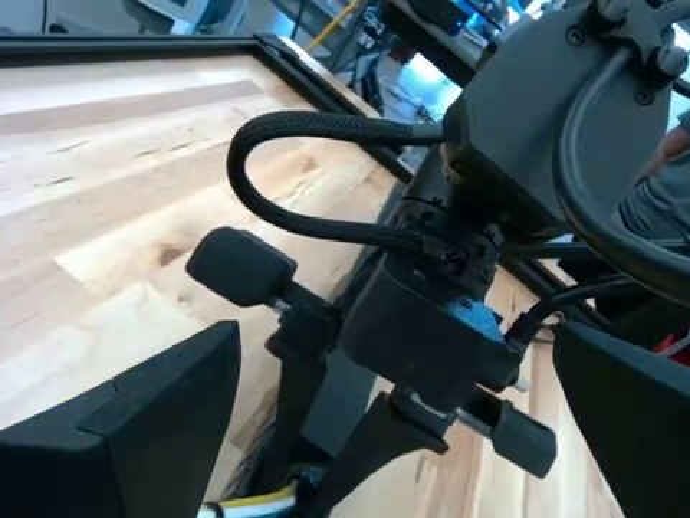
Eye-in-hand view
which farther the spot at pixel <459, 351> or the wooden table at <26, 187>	the wooden table at <26, 187>
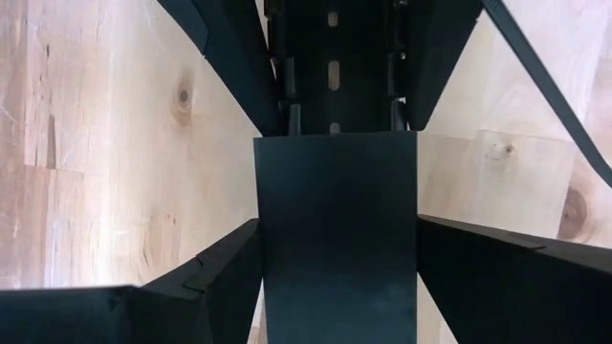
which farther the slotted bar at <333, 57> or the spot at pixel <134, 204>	the spot at pixel <134, 204>
